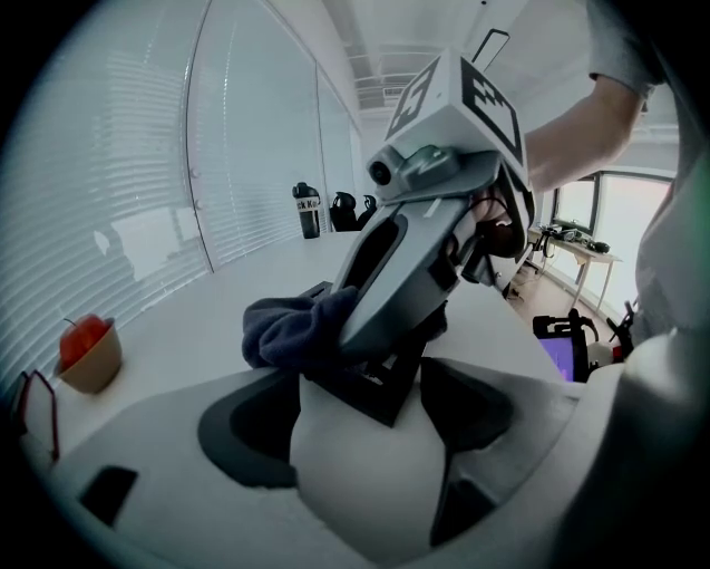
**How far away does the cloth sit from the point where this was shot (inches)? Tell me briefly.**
The camera is 3.8 inches from the cloth.

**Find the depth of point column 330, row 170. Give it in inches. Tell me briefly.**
I'd say 50.8 inches.

